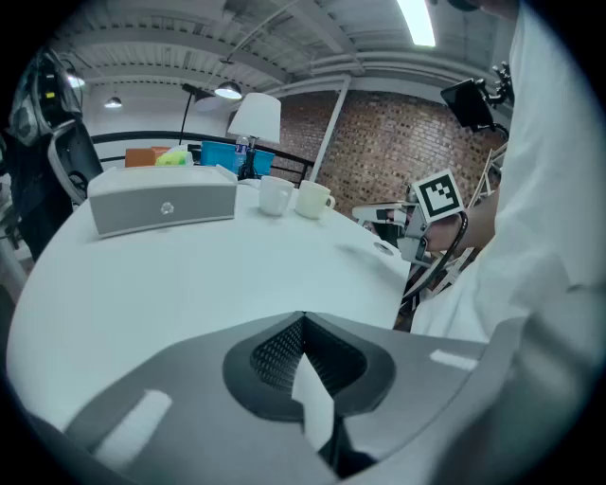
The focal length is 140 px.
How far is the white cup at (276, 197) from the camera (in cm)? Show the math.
Physical span: about 7.1 cm
Edge pixels: (259, 193), (289, 200)
Span in the image = sqrt((289 - 259)^2 + (200 - 193)^2) = 31 px
Distance = focal length * physical span / span in the image = 140 * 7.1 / 31 = 32.1 cm
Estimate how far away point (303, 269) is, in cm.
20.6
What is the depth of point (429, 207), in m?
0.170
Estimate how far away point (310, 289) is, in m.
0.177
